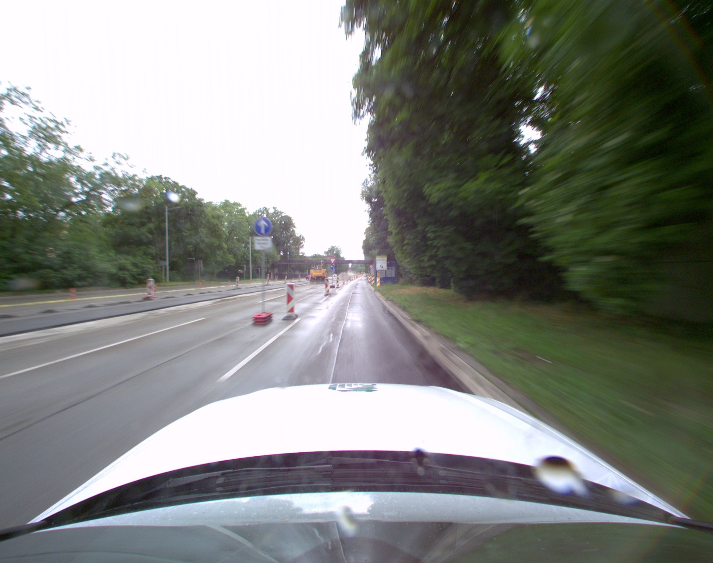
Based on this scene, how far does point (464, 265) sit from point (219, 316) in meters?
9.00

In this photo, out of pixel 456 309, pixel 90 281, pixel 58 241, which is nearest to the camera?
pixel 456 309

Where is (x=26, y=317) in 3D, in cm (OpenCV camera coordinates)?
(-1205, 131, 1042)

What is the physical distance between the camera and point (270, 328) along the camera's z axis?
339 inches

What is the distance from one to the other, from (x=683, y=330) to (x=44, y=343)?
14.0 metres

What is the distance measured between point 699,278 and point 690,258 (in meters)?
0.75

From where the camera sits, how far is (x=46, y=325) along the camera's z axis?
29.8ft

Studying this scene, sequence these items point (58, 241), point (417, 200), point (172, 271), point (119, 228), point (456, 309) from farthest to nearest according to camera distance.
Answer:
point (172, 271) → point (119, 228) → point (58, 241) → point (417, 200) → point (456, 309)

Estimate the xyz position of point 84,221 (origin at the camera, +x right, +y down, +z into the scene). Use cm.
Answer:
(-3096, -671, 3228)

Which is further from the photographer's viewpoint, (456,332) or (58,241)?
(58,241)

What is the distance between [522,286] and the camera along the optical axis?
11079 millimetres

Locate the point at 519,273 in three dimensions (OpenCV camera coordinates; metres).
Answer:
(5.63, -0.29, 10.33)

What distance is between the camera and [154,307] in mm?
13948

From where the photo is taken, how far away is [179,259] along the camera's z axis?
4497 cm

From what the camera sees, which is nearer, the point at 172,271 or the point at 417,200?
the point at 417,200

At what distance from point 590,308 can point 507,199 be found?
4.39 meters

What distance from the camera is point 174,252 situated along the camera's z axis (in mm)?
44111

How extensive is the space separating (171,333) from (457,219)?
938cm

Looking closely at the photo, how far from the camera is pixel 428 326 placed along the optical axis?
7968 millimetres

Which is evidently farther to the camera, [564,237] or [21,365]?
[21,365]

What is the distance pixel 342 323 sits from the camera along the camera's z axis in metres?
9.26

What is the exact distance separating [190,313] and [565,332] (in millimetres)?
12389

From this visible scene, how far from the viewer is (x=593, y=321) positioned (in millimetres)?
7107
